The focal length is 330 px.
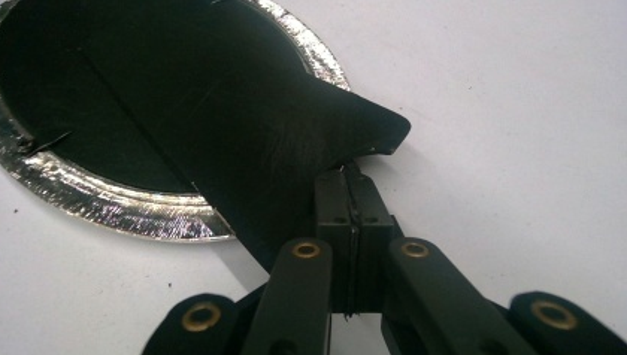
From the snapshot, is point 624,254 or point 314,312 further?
point 624,254

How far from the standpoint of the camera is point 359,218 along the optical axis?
7.4cm

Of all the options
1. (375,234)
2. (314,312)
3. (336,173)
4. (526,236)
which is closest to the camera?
(314,312)

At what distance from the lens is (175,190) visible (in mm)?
97

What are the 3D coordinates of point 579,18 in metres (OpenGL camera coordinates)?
(0.142, 0.085, -0.173)

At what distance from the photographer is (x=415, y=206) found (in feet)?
0.387

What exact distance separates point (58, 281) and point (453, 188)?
0.137m

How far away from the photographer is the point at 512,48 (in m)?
0.159

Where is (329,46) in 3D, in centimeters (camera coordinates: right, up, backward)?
(0.7, 6.1, -15.2)

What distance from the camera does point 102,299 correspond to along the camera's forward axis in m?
0.098

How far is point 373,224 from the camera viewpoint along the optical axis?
7.1cm

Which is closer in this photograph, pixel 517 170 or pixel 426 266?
pixel 426 266

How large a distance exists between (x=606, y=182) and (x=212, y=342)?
0.155m

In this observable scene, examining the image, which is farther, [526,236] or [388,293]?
[526,236]

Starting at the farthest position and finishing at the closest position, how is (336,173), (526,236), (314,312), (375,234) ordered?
(526,236) > (336,173) > (375,234) > (314,312)

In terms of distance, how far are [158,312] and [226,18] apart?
118mm

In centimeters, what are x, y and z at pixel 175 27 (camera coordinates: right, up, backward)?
(-5.8, 6.3, -13.5)

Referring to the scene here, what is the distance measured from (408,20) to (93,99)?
145 millimetres

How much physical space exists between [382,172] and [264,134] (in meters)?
0.048

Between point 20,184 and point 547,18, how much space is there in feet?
0.821

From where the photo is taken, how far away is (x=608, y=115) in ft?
0.471

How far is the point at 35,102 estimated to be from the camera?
105mm

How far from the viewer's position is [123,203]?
0.332 ft
